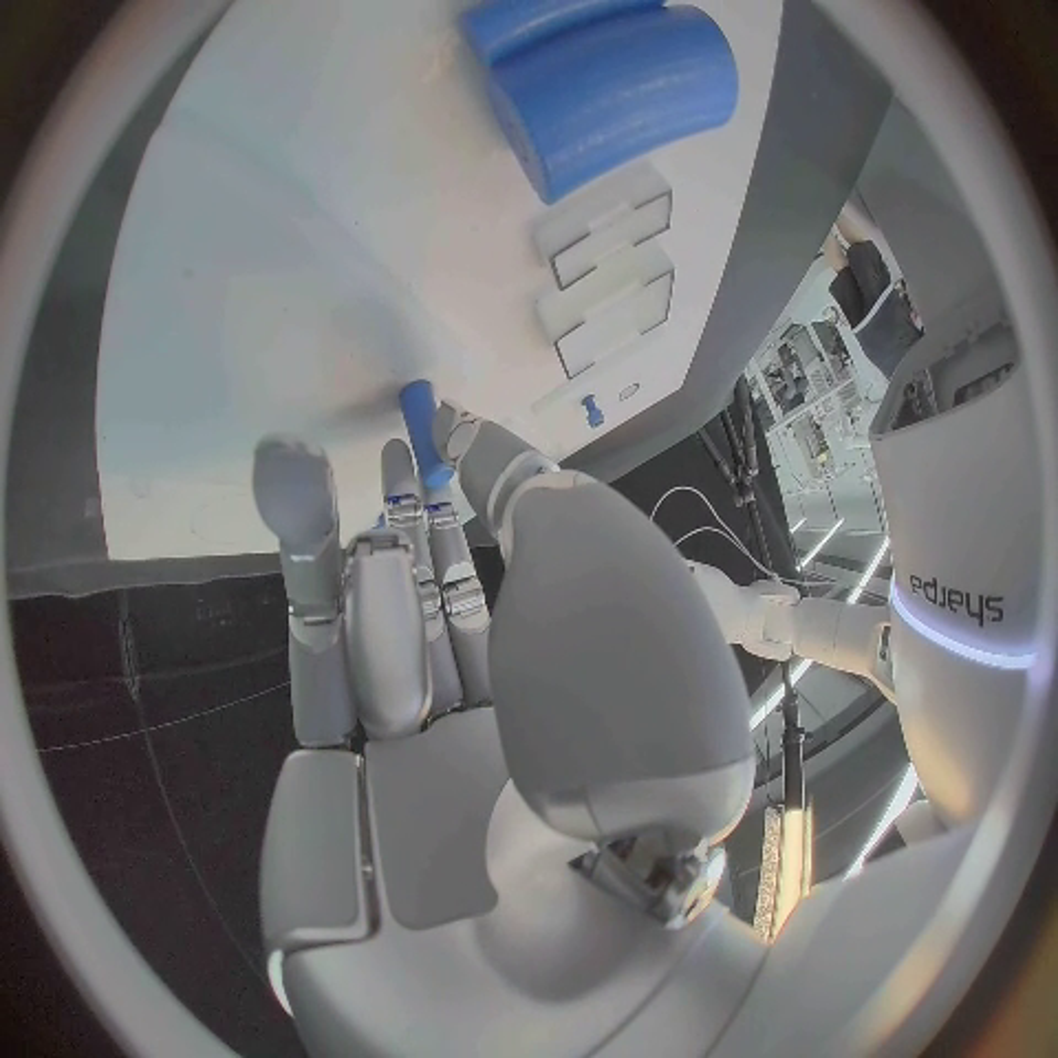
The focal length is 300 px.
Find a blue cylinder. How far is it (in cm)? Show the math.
Location: (417, 397)
Edges: (412, 381), (439, 488)
Apparent size = √((439 - 412)² + (488 - 381)²) = 110 px
Actual size ≈ 4.5 cm
Distance from the camera = focal length × actual size / apparent size = 300 × 4.5 / 110 = 12.3 cm
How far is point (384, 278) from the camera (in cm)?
8.5
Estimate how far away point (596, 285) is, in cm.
11.1
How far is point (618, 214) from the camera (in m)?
0.09
